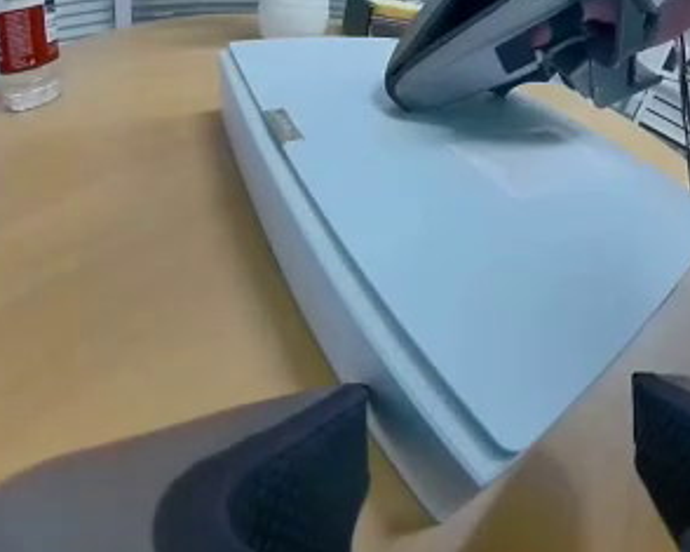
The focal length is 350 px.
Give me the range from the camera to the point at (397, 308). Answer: 11.5 cm
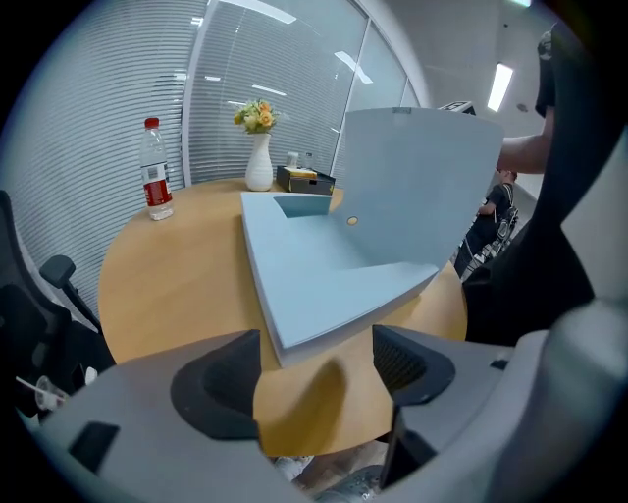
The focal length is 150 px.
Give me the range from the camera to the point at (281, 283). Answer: 11.5 cm
